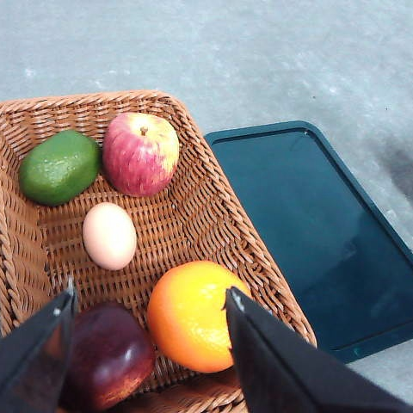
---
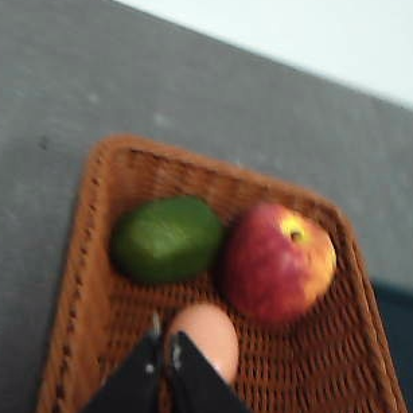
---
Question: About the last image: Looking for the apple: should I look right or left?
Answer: right

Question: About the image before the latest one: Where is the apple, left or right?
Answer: left

